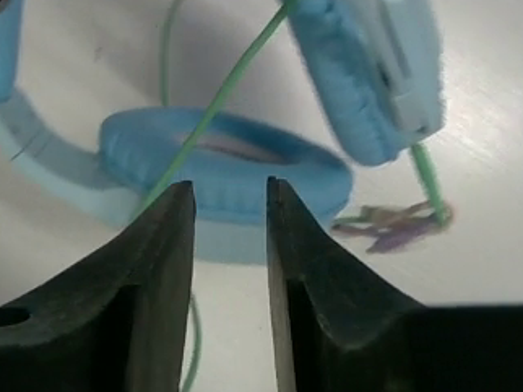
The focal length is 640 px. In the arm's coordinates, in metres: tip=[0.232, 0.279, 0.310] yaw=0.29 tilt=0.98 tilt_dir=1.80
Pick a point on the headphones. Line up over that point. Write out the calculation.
Headphones: at (366, 33)
Going straight down, the gripper lands at: (215, 186)
Offset right in the image ≈ 0.054 m
Offset up in the image ≈ 0.055 m
Image right, in the arm's axes = (cos(yaw), sin(yaw)) = (cos(0.29), sin(0.29)) = (0.958, 0.286)
Image up, in the arm's axes = (-sin(yaw), cos(yaw)) = (-0.286, 0.958)
Move = offset right × image right + offset up × image up = 0.054 × (0.958, 0.286) + 0.055 × (-0.286, 0.958) = (0.036, 0.068) m
Target = tip + move = (0.232, 0.279) + (0.036, 0.068) = (0.268, 0.347) m
Distance to move = √(0.036² + 0.068²) = 0.077 m
Lined up before the move (within 0.02 m)? 0.077 ≥ 0.02, so no
